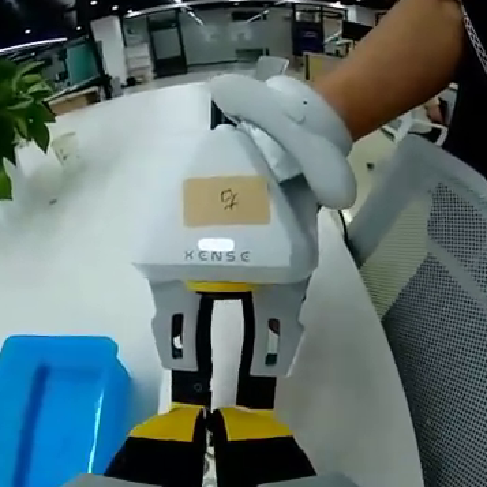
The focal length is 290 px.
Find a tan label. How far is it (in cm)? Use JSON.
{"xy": [216, 201], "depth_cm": 8.4}
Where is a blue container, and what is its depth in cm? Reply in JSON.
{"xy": [55, 416], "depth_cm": 21.4}
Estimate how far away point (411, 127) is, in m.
1.302
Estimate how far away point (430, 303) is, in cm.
24.0
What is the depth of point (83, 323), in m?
0.290
